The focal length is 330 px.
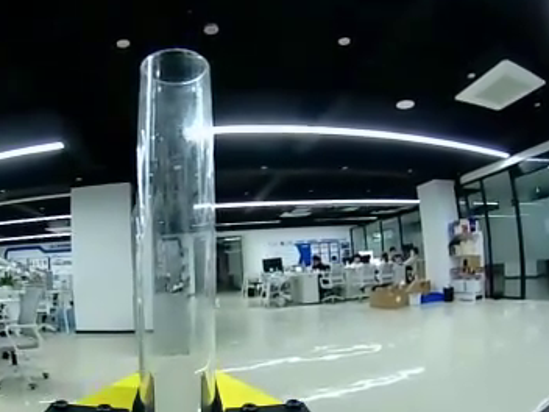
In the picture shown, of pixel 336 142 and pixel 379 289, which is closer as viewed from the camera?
pixel 336 142

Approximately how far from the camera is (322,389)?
2294mm

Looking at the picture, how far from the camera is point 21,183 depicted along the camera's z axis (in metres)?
4.09

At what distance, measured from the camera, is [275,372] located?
8.925 feet

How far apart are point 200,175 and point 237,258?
5.62 metres

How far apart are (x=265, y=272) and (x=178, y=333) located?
5.62 meters

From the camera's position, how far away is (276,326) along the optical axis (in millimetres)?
4415

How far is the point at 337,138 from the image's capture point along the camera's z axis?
4.72 m

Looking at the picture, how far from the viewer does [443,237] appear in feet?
19.17

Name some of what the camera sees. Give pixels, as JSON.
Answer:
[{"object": "clear glass test tube", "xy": [173, 252]}]

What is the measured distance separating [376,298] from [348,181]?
2165 millimetres

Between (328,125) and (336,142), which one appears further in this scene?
(336,142)

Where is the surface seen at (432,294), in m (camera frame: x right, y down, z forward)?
(3.068, 1.476, 5.558)

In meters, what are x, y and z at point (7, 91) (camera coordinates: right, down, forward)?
(-2.375, -1.227, 2.220)

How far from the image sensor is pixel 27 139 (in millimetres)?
2982

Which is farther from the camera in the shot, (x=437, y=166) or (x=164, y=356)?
(x=437, y=166)

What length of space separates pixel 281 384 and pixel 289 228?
3.62m

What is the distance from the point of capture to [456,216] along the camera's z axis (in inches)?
231.66
